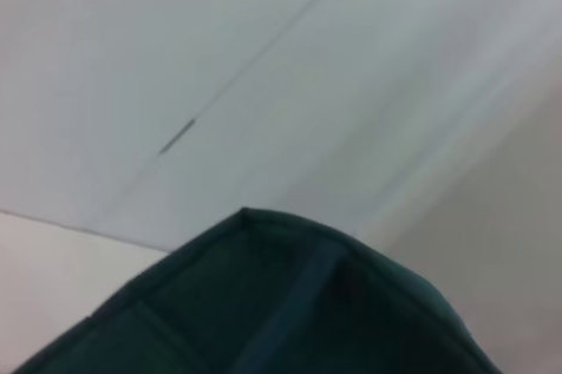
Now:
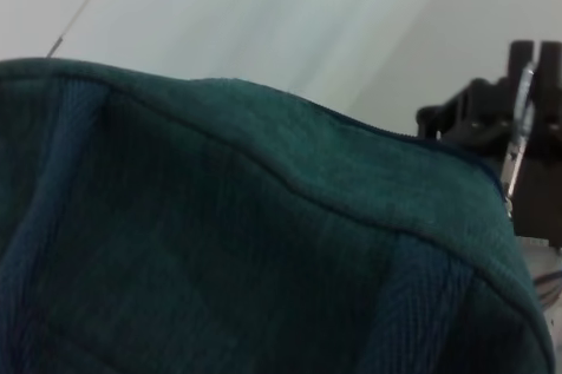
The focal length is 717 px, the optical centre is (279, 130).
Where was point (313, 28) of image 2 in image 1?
[423, 124]
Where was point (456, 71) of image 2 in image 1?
[558, 181]
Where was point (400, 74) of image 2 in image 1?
[499, 174]
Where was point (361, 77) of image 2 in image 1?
[459, 170]
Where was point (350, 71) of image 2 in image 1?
[449, 164]
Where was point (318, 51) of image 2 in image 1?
[422, 145]
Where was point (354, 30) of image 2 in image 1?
[462, 127]
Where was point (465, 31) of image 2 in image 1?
out of view
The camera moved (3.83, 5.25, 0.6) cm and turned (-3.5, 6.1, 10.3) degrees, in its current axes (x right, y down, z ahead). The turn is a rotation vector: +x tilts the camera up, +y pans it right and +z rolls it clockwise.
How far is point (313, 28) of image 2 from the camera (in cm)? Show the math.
Match in image 1: (423, 124)
Lens distortion: small
With the camera's turn undone = (423, 124) rotated by (3.5, -6.1, -10.3) degrees = (338, 62)
Shift in y = 62 - 28 = 34 px
Pixels from centre = 62 - 130 = -68 px
Depth = (focal length * move down - pixels from centre * move ahead) / shift = (717 * 5.25 - (-68) * 0.6) / 34 = (3764.25 - (-40.8)) / 34 = 3805.05 / 34 = 111.9 cm
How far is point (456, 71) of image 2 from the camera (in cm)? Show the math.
Match in image 1: (558, 181)
Lens distortion: small
With the camera's turn undone = (558, 181) rotated by (3.5, -6.1, -10.3) degrees = (474, 94)
Shift in y = 94 - 71 = 23 px
Pixels from centre = 94 - 130 = -36 px
Depth = (focal length * move down - pixels from centre * move ahead) / shift = (717 * 5.25 - (-36) * 0.6) / 23 = (3764.25 - (-21.6)) / 23 = 3785.85 / 23 = 164.6 cm
